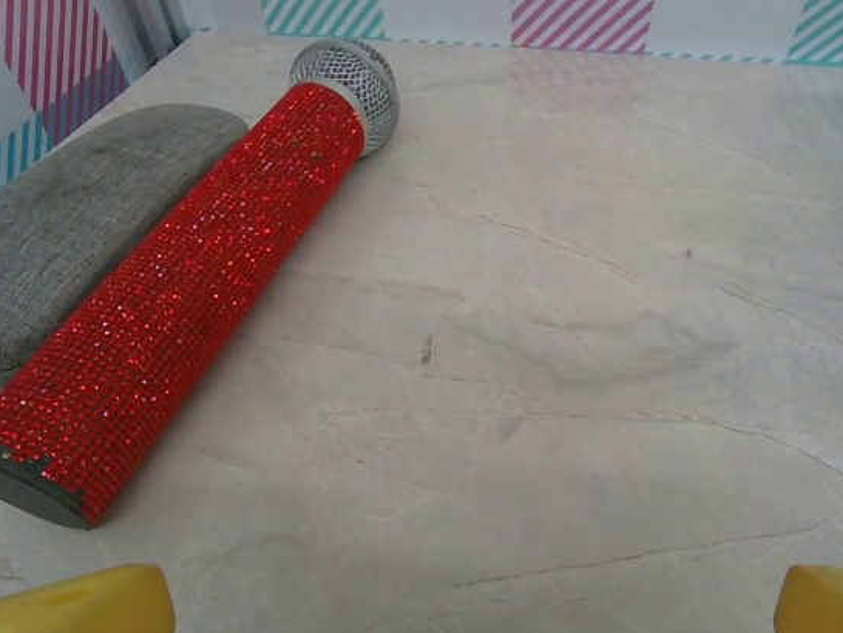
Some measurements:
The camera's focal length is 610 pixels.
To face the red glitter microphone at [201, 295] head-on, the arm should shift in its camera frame up.
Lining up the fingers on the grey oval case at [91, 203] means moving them 136 mm left and 32 mm up.
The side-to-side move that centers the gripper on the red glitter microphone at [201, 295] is 82 mm left.
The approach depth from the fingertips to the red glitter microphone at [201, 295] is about 108 mm.
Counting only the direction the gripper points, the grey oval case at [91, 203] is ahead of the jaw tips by 153 mm.
